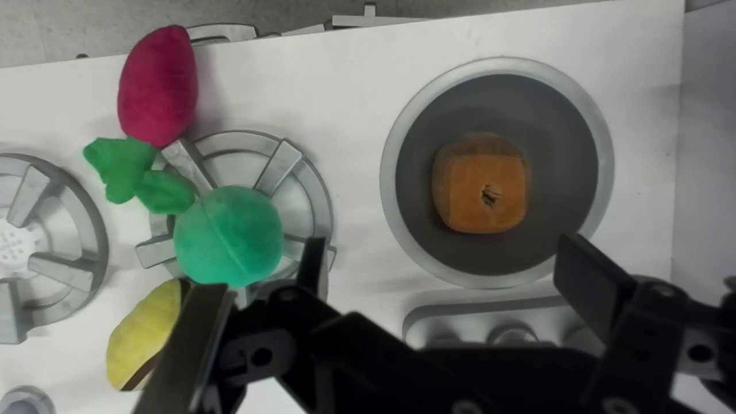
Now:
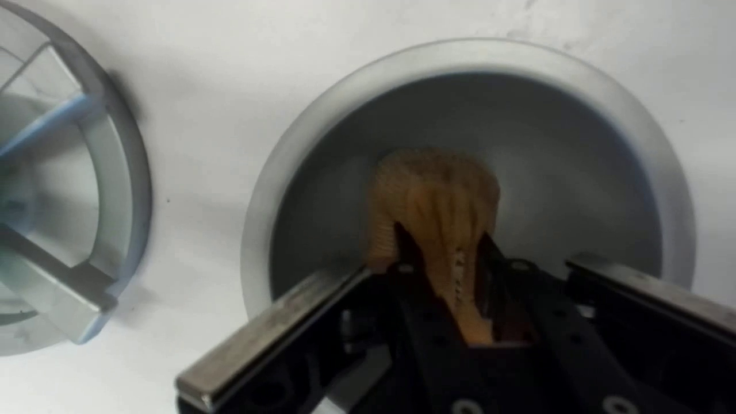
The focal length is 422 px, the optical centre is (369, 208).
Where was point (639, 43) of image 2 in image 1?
[536, 38]
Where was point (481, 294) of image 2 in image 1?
on the gripper
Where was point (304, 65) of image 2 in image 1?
[383, 107]
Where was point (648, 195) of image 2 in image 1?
[567, 106]
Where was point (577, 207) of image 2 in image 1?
[538, 125]
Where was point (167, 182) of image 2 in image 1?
[335, 187]
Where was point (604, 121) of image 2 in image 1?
[533, 80]
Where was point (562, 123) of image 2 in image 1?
[514, 88]
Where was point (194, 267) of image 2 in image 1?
[360, 225]
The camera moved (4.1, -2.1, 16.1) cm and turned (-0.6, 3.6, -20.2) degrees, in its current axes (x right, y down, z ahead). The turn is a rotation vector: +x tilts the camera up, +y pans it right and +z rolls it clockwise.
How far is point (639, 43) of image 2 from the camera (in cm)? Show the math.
Same point in image 1: (536, 38)
Lens distortion: small
Corrected for the turn = (536, 38) rotated by (0.6, -3.6, 20.2) degrees = (555, 100)
Parallax in x = 555 − 639 = -84 px
Pixels from centre = 555 − 369 = 186 px
Depth = (focal length × move right − pixels from centre × move ahead) / parallax = (422 × 4.1 − 186 × 16.1) / (-84) = (1730.2 − 2994.6) / (-84) = -1264.4 / (-84) = 15.1 cm
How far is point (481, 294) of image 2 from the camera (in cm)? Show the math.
Same point in image 1: it moves with the camera, so can't triangulate
Estimated depth ≈ 13.6 cm
